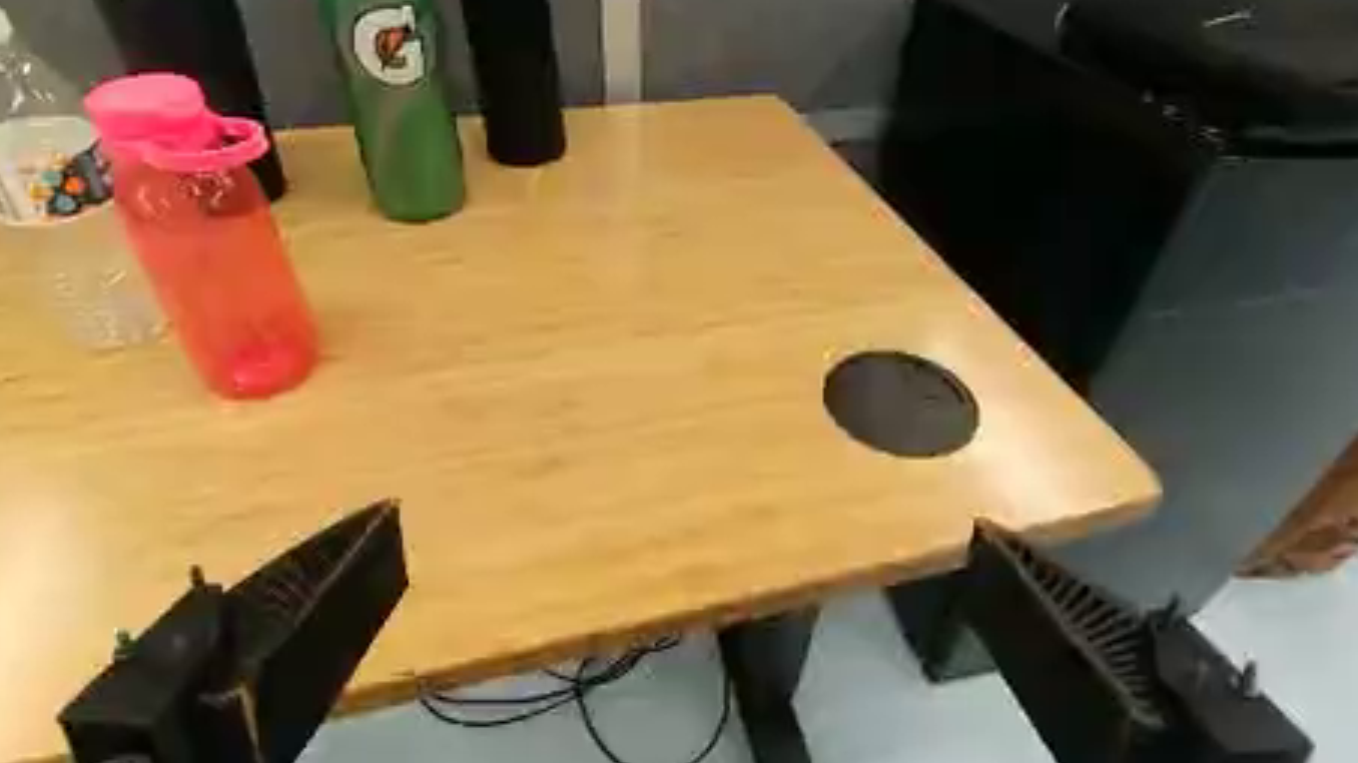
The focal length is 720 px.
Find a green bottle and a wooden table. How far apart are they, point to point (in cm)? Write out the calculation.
Green bottle: pixel (401, 88), depth ~ 51.5 cm
Wooden table: pixel (599, 292), depth ~ 51.9 cm
Offset in the image plane ~ 20.4 cm
Depth offset = 51.9 - 51.5 = 0.4 cm
Total distance = sqrt(offset in the image plane**2 + depth offset**2) = sqrt(20.4**2 + 0.4**2) = 20.4 cm
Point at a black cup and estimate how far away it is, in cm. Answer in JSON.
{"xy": [187, 49], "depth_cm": 50.4}
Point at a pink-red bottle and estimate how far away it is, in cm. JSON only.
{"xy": [220, 256], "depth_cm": 36.3}
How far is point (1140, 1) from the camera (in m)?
0.58
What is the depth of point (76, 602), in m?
0.33
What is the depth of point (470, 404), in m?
0.43
